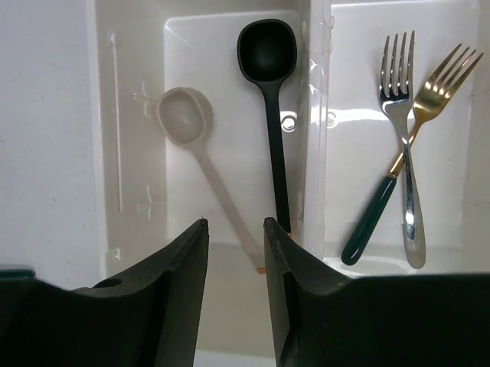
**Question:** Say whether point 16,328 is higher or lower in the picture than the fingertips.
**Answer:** Lower.

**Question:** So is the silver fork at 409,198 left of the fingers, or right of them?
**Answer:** right

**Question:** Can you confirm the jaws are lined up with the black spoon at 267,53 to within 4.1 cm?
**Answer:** Yes.

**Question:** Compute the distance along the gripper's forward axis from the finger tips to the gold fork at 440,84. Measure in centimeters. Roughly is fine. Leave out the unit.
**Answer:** 13

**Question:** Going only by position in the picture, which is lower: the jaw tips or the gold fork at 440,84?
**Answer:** The jaw tips.

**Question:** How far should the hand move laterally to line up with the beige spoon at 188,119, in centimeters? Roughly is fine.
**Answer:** left 4

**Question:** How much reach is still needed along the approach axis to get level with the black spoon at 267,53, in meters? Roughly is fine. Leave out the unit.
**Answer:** 0.15

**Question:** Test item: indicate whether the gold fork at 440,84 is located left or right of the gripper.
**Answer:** right

